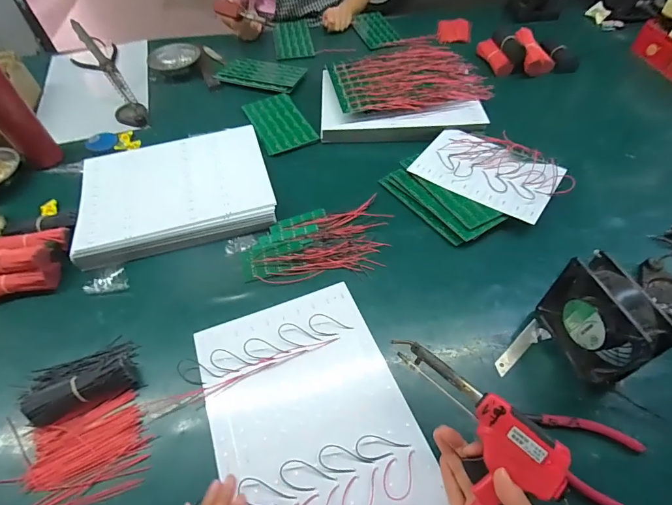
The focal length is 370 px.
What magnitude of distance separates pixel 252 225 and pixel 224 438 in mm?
330

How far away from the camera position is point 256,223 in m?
0.62

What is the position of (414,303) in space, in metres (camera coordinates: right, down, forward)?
(0.114, 0.074, 0.539)

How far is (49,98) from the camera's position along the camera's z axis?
90.8 centimetres

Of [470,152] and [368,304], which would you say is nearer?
[368,304]

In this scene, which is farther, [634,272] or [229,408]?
[634,272]

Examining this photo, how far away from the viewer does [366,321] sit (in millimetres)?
527

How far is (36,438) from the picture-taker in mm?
425

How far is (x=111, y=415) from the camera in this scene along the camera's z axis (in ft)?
1.47

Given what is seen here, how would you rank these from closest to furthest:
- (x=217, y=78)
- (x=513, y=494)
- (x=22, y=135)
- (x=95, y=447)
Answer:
1. (x=513, y=494)
2. (x=95, y=447)
3. (x=22, y=135)
4. (x=217, y=78)

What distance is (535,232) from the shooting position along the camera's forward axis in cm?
59.2

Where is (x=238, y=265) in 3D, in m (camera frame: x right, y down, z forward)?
(-0.152, 0.021, 0.573)

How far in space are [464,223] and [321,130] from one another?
1.149 ft

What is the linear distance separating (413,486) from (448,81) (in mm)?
728

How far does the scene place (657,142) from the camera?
72.5 centimetres

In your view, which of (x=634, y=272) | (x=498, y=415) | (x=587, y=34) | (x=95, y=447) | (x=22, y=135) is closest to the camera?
(x=498, y=415)

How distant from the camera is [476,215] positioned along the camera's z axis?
24.03 inches

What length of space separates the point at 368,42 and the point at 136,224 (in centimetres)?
78.6

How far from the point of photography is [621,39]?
993 mm

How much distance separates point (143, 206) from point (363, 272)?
38.6 cm

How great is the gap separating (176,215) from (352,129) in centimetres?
38.0

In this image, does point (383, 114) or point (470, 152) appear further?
point (383, 114)

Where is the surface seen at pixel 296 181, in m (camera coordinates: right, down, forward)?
(-0.082, -0.146, 0.771)
